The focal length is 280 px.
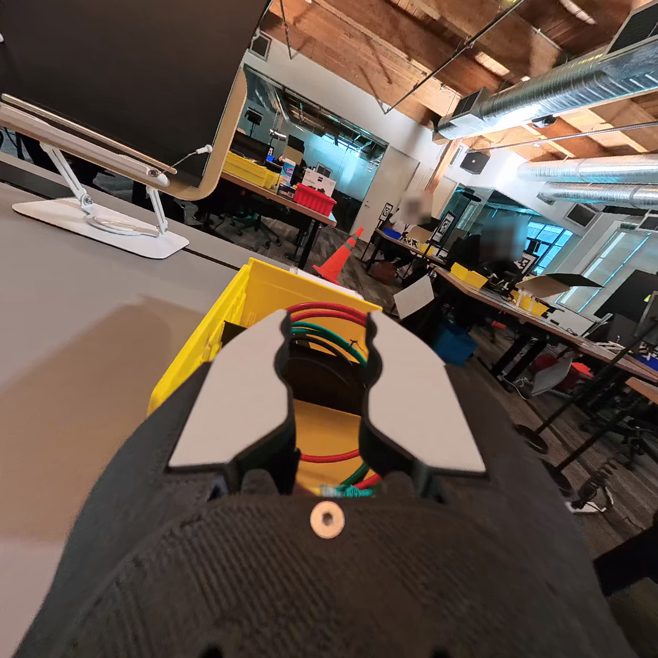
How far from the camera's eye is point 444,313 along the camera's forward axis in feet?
8.865

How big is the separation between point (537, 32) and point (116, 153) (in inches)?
205.06

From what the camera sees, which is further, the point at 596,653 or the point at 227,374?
the point at 227,374

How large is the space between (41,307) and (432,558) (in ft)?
1.356

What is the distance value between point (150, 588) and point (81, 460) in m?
0.218

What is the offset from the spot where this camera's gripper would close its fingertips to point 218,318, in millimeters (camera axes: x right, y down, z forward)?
(-101, -2, 107)

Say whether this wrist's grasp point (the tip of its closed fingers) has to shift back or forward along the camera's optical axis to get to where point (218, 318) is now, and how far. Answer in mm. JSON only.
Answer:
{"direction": "forward", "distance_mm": 106}

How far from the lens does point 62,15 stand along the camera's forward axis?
374mm

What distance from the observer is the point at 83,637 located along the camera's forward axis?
3.8 centimetres

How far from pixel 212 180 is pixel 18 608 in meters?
0.483

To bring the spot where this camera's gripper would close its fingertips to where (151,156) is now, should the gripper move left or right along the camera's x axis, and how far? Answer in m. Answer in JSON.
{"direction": "left", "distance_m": 0.263}

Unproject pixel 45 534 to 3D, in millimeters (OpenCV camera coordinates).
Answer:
(-162, 118, 158)

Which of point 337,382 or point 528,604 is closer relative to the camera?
point 528,604

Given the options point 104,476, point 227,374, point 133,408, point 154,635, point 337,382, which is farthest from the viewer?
point 337,382

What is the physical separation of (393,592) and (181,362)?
16.6 centimetres

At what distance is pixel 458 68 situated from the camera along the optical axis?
4372 mm

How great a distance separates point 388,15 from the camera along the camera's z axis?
4053 millimetres

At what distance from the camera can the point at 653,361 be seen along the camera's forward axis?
9.431ft

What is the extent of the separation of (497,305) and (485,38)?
142.11 inches

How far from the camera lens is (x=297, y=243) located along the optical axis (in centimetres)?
395.3

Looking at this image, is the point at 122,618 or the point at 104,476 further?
the point at 104,476

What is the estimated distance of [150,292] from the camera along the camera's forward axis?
397 mm

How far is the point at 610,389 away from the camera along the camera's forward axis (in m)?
2.943

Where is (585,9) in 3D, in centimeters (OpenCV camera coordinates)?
(229.1, -286.1, 246.9)

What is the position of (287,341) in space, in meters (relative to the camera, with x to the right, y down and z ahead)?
(-0.019, 0.005, 0.124)

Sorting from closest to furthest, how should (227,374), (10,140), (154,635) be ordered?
(154,635)
(227,374)
(10,140)

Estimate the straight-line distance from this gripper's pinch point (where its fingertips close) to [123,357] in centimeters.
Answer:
25.4
